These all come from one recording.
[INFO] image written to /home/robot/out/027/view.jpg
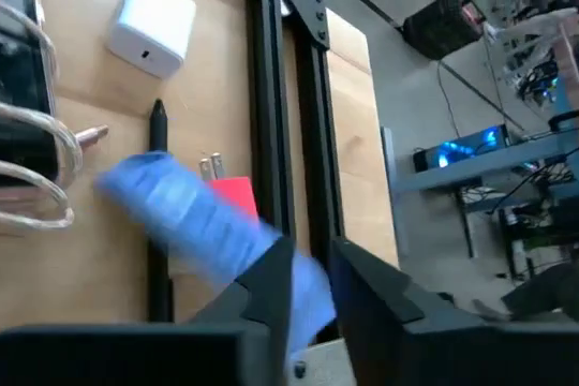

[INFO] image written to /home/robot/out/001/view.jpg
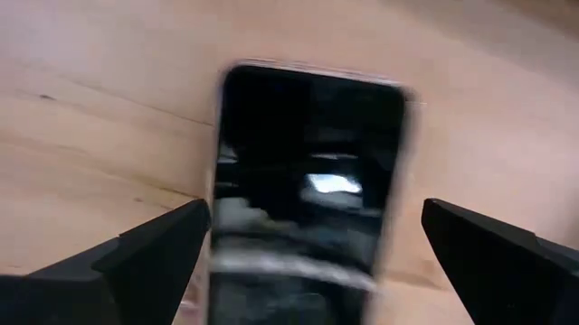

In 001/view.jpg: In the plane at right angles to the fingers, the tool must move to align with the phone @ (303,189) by 0.005m left and 0.002m up.
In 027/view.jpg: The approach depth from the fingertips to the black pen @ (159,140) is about 0.098m.
